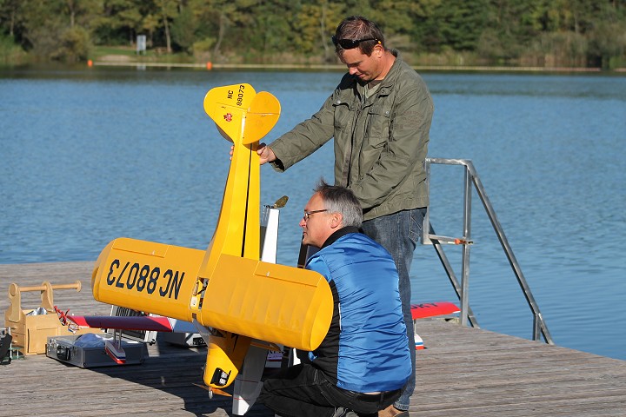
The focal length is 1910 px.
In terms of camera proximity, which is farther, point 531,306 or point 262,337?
point 531,306

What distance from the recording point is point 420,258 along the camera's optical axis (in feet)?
66.1

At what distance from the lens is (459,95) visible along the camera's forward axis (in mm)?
76260

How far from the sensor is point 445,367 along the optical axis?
9.69 m

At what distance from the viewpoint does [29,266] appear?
14.7m

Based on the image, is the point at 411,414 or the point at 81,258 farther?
the point at 81,258

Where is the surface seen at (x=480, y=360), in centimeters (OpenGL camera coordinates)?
(88, -80, -1005)

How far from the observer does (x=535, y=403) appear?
339 inches

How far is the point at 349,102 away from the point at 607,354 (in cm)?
717

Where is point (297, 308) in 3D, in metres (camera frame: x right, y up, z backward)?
(-0.05, -0.32, -6.13)

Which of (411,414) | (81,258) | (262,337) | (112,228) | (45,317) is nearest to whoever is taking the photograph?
(262,337)

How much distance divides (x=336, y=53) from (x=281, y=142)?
51 centimetres

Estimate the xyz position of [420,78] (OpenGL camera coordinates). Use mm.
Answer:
(429, 519, -7645)

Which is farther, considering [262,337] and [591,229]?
[591,229]

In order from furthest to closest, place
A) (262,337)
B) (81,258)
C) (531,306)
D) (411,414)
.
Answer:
(81,258), (531,306), (411,414), (262,337)

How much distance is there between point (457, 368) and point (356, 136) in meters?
2.32

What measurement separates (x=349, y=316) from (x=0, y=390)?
105 inches

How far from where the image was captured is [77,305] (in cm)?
1203

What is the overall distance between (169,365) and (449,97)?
65.2 meters

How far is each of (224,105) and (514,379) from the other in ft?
9.26

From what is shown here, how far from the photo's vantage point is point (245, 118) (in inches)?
283

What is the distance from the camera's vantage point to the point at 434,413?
27.2ft

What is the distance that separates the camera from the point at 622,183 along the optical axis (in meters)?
33.3
